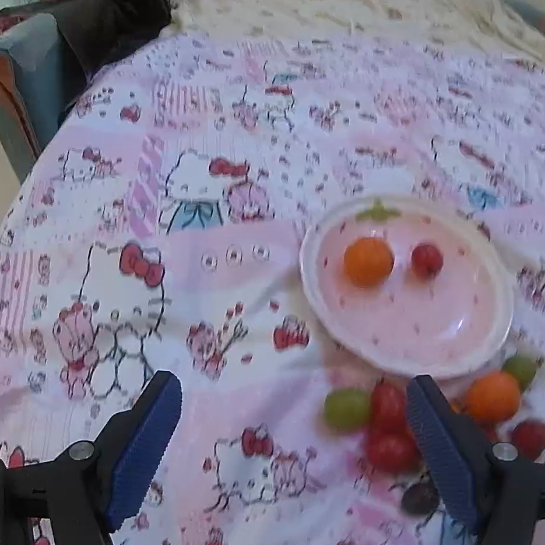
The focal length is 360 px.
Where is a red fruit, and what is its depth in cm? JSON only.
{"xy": [427, 259], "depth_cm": 30.6}
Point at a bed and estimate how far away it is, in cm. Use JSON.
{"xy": [232, 155], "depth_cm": 38.3}
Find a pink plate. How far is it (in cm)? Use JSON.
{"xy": [407, 295], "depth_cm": 31.1}
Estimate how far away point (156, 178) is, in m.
0.343
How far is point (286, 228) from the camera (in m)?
0.320
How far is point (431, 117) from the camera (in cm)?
46.0
